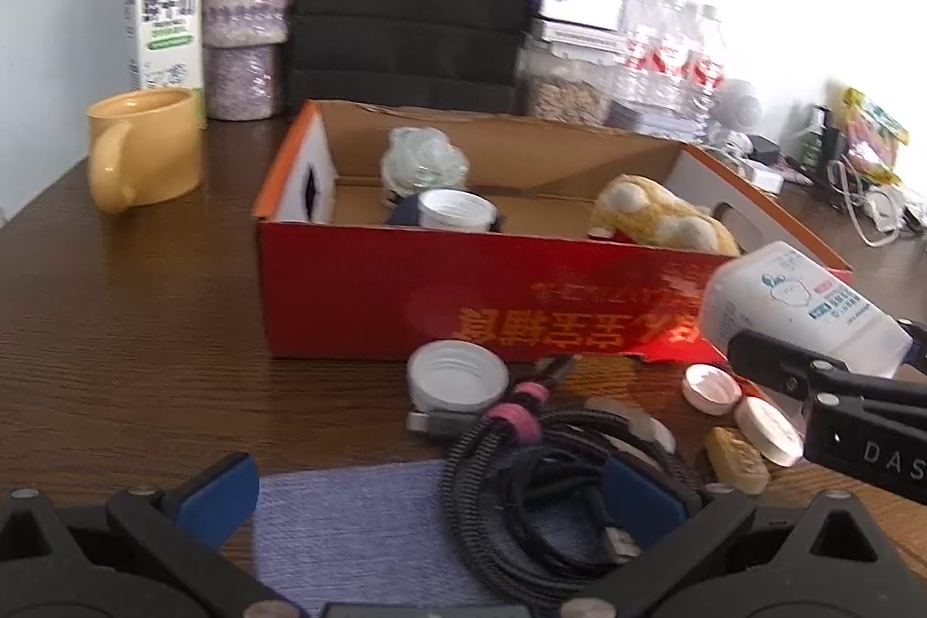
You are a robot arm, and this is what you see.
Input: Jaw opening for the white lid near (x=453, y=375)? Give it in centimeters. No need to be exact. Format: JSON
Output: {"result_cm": 4}
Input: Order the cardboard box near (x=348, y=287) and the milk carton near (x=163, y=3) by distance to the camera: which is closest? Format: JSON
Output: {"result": "cardboard box"}
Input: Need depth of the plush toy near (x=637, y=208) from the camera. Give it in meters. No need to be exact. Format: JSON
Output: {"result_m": 0.30}
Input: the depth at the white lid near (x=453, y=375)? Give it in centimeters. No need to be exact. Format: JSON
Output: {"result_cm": 23}
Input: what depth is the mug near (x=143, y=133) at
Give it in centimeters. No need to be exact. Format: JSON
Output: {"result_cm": 34}
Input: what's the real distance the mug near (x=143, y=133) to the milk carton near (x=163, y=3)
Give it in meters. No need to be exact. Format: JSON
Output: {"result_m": 0.23}
